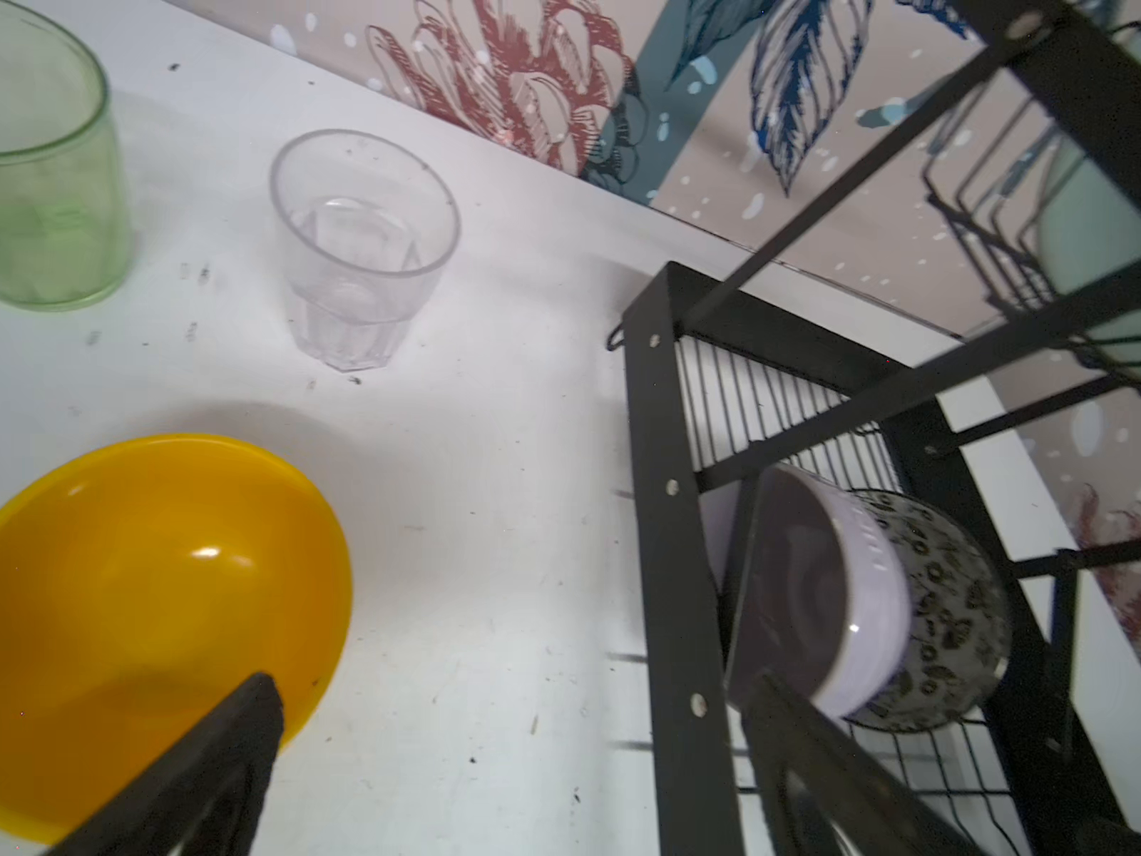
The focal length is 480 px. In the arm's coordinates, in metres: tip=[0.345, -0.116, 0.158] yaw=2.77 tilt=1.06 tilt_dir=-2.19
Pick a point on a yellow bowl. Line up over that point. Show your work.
Yellow bowl: at (153, 578)
Where the gripper would land: (372, 714)
Error right in the image ≈ -0.093 m
Error up in the image ≈ 0.043 m
Image right, in the arm's axes = (cos(yaw), sin(yaw)) = (cos(2.77), sin(2.77)) = (-0.932, 0.363)
Image up, in the arm's axes = (-sin(yaw), cos(yaw)) = (-0.363, -0.932)
Move = error right × image right + error up × image up = -0.093 × (-0.932, 0.363) + 0.043 × (-0.363, -0.932) = (0.071, -0.074) m
Goal = tip + move = (0.345, -0.116) + (0.071, -0.074) = (0.416, -0.190) m
Distance to move = √(0.071² + (-0.074)²) = 0.103 m
Lined up already (within 0.02 m)? 0.103 ≥ 0.02, so no
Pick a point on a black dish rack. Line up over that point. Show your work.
Black dish rack: at (752, 390)
Where the gripper would land: (372, 714)
Error right in the image ≈ 0.291 m
Error up in the image ≈ 0.225 m
Image right, in the arm's axes = (cos(yaw), sin(yaw)) = (cos(2.77), sin(2.77)) = (-0.932, 0.363)
Image up, in the arm's axes = (-sin(yaw), cos(yaw)) = (-0.363, -0.932)
Move = error right × image right + error up × image up = 0.291 × (-0.932, 0.363) + 0.225 × (-0.363, -0.932) = (-0.353, -0.104) m
Goal = tip + move = (0.345, -0.116) + (-0.353, -0.104) = (-0.008, -0.220) m
Distance to move = √((-0.353)² + (-0.104)²) = 0.368 m
Lined up already (within 0.02 m)? 0.368 ≥ 0.02, so no
